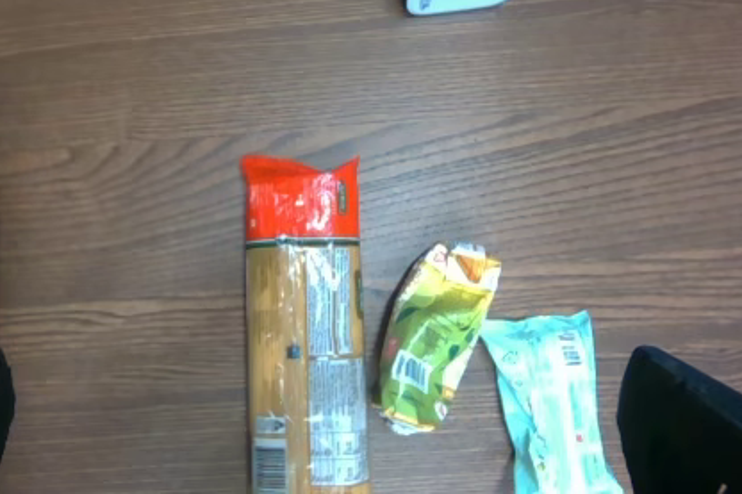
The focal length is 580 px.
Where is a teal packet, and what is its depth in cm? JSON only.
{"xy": [539, 345], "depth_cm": 41.6}
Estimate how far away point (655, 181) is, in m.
0.456
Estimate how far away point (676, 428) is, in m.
0.073
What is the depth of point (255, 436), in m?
0.403
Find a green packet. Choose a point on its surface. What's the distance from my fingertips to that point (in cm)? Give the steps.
Where the fingertips would meet: pixel (299, 379), depth ≈ 9.5 cm
Green packet: pixel (448, 288), depth ≈ 40.6 cm
Ahead = object depth − fingertip depth = 40.6 − 9.5 = 31.1 cm
Right of the fingertips ≈ 10.1 cm
Down from the fingertips ≈ 4.6 cm
Straight-line distance = √(ahead² + right² + down²) = √(31.1² + 10.1² + 4.6²) = 33.0 cm
